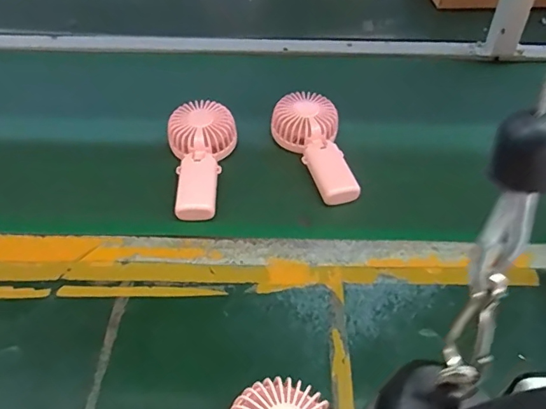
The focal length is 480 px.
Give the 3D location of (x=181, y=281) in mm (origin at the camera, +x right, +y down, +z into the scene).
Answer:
(-95, 79, 497)

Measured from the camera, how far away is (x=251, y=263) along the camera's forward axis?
514 millimetres

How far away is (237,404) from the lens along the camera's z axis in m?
0.36

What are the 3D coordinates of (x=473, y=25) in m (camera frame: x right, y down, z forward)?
(0.365, -0.327, 0.880)

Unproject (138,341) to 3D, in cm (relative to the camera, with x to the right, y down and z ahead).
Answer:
(-12.6, 12.9, 45.4)

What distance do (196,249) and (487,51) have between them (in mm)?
595

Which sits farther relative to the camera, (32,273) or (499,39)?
(499,39)

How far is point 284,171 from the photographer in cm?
62.6

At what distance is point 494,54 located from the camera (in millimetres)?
791

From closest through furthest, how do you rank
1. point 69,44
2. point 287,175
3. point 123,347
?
point 123,347, point 287,175, point 69,44

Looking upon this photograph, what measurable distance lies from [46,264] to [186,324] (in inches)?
6.61

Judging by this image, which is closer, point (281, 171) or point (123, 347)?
point (123, 347)

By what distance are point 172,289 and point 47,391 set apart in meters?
0.14

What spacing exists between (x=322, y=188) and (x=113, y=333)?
276mm

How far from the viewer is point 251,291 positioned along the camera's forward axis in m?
0.49

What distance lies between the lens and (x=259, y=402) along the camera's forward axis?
1.193 feet

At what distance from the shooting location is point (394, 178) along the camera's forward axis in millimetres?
640

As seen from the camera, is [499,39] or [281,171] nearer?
[281,171]

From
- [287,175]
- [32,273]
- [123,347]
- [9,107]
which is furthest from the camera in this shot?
[9,107]

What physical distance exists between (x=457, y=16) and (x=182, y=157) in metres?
0.63

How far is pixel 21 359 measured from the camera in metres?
0.44

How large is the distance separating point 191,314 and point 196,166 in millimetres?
193

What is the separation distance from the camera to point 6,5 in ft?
3.21
